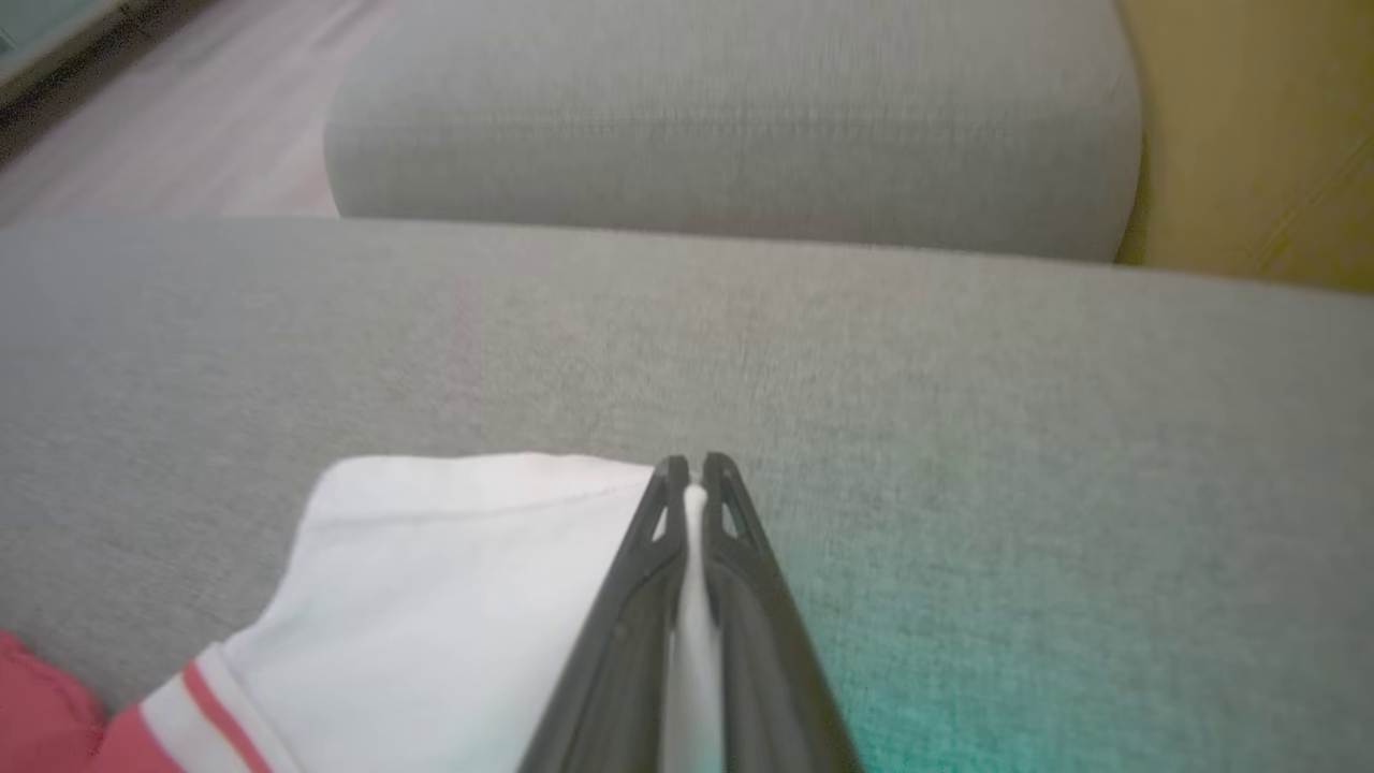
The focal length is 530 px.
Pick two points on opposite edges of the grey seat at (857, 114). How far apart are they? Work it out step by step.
Real span ≈ 50.7 cm
Opposite edges: (343, 84), (1140, 132)
Span in the image = √((1140 - 343)² + (132 - 84)²) = 798 px
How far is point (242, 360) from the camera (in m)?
0.189
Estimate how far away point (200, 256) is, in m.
0.239
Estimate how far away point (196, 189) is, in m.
1.080
